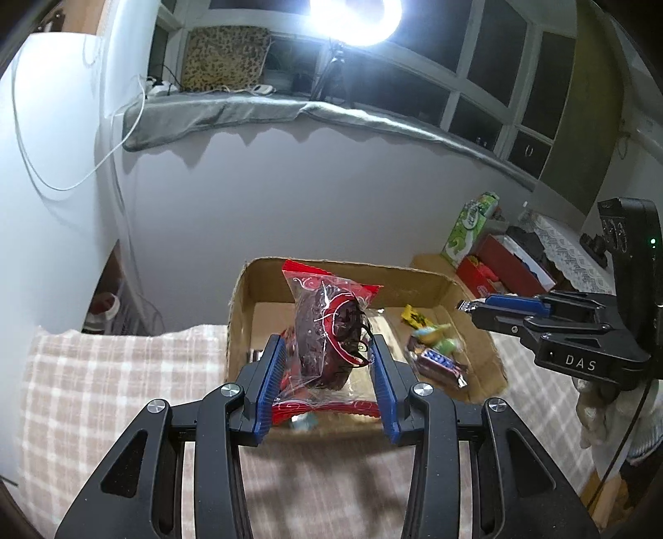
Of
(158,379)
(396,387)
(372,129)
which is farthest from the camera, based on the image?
(372,129)

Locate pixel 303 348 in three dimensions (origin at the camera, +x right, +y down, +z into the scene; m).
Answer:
(-0.010, 0.031, 0.106)

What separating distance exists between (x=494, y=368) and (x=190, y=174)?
64.2cm

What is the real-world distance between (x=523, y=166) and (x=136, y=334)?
2.734 m

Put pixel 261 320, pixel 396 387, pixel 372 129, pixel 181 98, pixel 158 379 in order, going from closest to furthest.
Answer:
1. pixel 396 387
2. pixel 158 379
3. pixel 261 320
4. pixel 181 98
5. pixel 372 129

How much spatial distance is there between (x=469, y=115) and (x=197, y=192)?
5.860 ft

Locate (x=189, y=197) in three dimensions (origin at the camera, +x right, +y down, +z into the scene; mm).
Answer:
(-324, -184, 520)

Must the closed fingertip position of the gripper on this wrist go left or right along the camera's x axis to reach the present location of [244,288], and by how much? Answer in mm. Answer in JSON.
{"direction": "left", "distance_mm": 81}

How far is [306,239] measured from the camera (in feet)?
2.342

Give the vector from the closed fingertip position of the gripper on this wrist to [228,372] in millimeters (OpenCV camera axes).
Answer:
(-67, 32, 28)

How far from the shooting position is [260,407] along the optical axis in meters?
0.074

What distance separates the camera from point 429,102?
1214mm

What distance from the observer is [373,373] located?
10.1cm

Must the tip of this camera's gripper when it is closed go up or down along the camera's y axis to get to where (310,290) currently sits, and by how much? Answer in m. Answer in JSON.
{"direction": "up", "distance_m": 0.028}

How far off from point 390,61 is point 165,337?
1.526 metres

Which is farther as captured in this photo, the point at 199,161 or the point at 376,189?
the point at 376,189

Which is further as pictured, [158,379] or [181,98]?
[181,98]

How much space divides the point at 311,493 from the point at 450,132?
1878 mm

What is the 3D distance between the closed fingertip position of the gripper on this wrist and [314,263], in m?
0.147

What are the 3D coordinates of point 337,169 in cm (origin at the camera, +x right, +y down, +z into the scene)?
(2.7, -26.4, 59.8)

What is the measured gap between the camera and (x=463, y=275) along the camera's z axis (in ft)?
2.781

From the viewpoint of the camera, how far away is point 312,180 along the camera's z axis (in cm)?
59.8

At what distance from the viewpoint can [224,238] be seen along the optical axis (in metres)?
0.625

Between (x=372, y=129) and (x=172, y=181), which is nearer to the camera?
(x=172, y=181)

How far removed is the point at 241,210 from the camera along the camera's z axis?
0.589 meters

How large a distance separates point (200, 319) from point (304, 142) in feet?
2.102

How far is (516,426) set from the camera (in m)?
0.052
